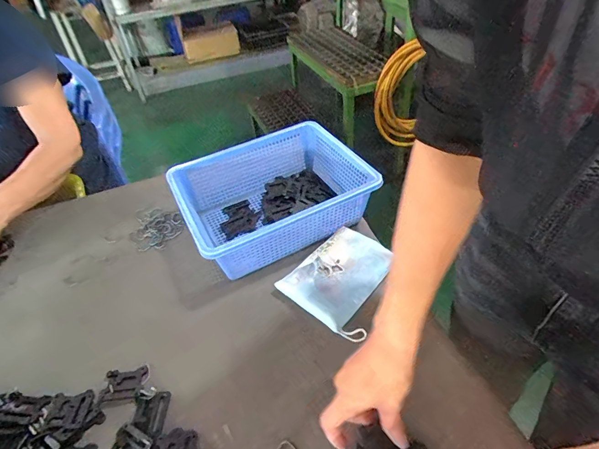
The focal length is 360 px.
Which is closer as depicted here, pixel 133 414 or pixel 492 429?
pixel 492 429

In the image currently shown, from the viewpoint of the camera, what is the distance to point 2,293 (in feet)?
2.009

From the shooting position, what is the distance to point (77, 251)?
2.187 feet

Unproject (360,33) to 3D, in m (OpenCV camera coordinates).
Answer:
(0.381, -1.189, 2.264)

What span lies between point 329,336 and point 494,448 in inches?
8.64

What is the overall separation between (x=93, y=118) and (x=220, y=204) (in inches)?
31.69

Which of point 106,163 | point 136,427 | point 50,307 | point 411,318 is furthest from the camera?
point 106,163

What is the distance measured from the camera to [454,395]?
0.416 metres

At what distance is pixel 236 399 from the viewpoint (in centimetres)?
45.3

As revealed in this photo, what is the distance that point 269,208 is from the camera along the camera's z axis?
2.251ft

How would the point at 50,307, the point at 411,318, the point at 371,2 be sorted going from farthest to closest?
the point at 371,2, the point at 50,307, the point at 411,318

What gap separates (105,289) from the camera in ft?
2.158

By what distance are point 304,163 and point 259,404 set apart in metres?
0.471

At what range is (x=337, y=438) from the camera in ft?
1.219

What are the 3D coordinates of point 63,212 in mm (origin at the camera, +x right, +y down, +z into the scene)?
(-470, -24, 726)

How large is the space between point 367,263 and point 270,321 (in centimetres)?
16.6

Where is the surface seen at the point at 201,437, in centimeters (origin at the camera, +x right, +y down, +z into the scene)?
(-11.3, 24.5, 41.9)

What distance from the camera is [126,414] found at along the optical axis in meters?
0.446

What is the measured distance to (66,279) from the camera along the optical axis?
0.618m

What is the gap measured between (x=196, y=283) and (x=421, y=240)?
377 mm

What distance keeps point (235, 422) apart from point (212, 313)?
0.160 m

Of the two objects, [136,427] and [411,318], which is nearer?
[411,318]

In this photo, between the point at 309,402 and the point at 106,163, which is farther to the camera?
the point at 106,163
